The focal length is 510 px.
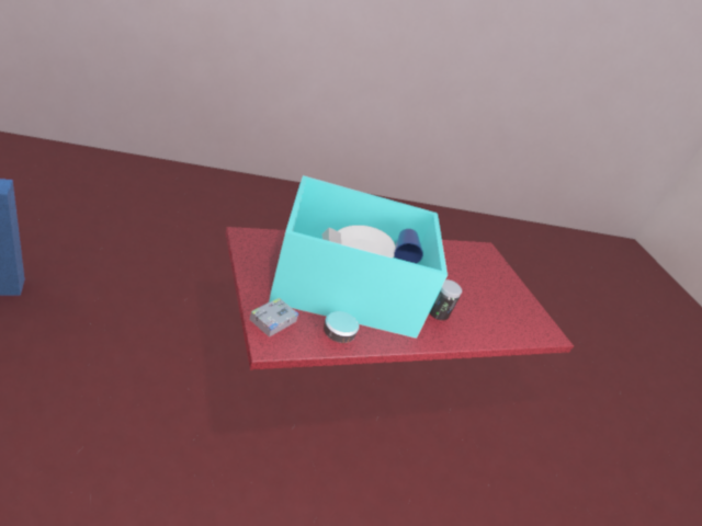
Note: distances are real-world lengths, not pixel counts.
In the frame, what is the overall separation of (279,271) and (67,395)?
1.236 meters

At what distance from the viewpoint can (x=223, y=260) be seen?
282.6 centimetres

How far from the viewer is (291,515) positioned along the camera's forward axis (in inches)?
71.54

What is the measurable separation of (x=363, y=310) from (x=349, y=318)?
45 millimetres

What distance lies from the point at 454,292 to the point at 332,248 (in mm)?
394

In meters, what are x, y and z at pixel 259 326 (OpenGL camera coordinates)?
(-0.219, -0.151, -1.224)

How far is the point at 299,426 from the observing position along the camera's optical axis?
2.116m

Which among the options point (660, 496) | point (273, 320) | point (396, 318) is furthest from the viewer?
point (660, 496)

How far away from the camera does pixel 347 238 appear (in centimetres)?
142.4

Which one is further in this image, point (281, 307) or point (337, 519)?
point (337, 519)

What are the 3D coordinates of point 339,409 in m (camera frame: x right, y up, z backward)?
(-0.050, -0.644, -2.239)

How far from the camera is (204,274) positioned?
2.694 m

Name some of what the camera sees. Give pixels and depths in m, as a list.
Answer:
- can (340,327): 1.257 m
- box (273,317): 1.230 m
- jar (445,300): 1.392 m
- cup (408,249): 1.421 m

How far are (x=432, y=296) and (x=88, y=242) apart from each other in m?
2.079

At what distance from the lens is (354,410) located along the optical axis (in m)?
2.257

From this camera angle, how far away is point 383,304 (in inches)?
50.91

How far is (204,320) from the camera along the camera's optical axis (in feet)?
8.002

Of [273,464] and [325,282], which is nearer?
[325,282]
